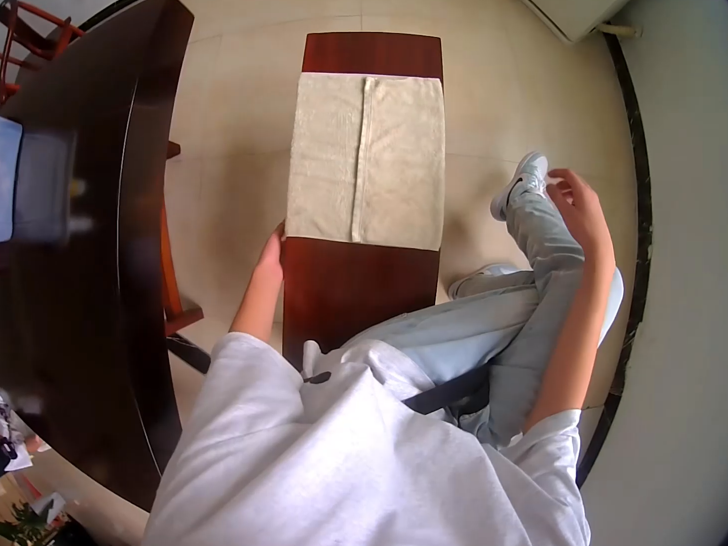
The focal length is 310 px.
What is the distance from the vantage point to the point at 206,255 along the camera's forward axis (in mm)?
1039

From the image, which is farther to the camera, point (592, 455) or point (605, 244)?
point (592, 455)

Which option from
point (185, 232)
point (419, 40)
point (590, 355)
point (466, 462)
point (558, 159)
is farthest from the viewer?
point (185, 232)

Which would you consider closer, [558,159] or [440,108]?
[440,108]

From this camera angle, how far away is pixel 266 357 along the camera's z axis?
35.4cm

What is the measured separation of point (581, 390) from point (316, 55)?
743 millimetres

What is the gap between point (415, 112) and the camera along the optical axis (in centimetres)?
51.9

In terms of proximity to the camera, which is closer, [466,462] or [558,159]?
[466,462]

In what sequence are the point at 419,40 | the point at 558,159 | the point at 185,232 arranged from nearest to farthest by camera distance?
1. the point at 419,40
2. the point at 558,159
3. the point at 185,232

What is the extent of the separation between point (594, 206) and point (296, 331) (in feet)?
1.87

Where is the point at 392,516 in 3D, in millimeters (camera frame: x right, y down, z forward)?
(32, 224, 219)

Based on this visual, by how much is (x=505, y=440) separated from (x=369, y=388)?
266 millimetres

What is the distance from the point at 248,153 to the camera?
97.9 cm

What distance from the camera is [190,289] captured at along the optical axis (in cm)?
105.4

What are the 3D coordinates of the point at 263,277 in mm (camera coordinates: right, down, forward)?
(-180, 9, 535)

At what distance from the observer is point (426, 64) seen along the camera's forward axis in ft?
1.65

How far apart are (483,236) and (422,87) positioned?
60.1 centimetres

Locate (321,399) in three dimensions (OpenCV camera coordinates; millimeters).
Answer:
(-50, 156, 355)

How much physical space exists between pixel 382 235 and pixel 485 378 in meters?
0.30

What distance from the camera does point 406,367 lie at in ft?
1.38

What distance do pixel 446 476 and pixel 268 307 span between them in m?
0.38

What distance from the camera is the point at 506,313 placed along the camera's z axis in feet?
1.44

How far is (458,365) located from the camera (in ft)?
1.35
